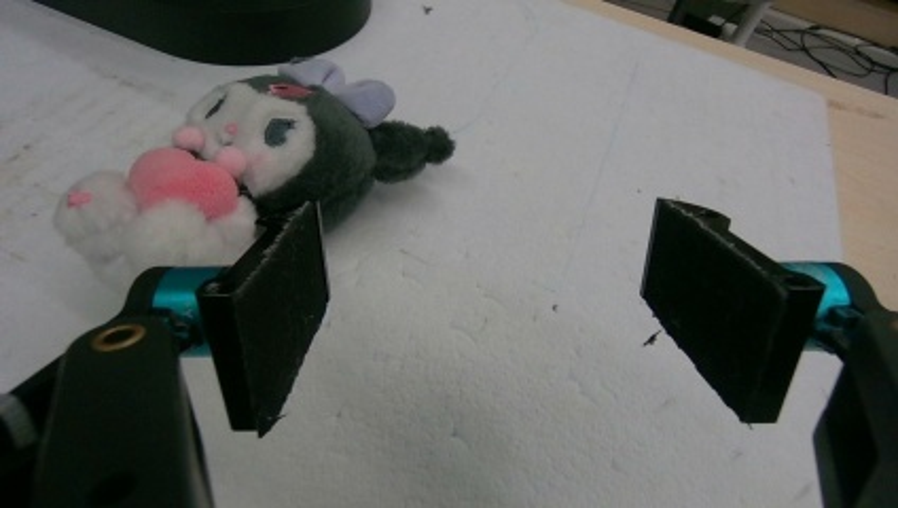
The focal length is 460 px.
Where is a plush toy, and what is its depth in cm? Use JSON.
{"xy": [284, 140], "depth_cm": 15.0}
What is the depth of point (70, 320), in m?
0.156
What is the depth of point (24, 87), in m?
0.220
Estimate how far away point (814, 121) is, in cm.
28.9
